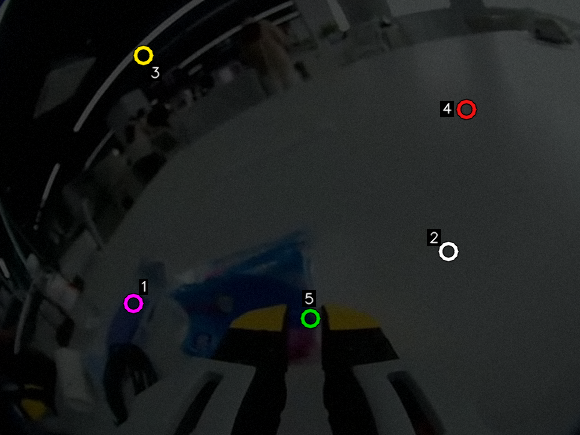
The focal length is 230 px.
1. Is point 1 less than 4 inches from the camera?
no
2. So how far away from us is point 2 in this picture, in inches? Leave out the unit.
5.1
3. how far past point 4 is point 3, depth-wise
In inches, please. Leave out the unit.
106.4
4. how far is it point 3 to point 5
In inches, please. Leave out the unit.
200.1
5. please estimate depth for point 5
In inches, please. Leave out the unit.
5.5
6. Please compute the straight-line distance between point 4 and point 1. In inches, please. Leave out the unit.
20.6
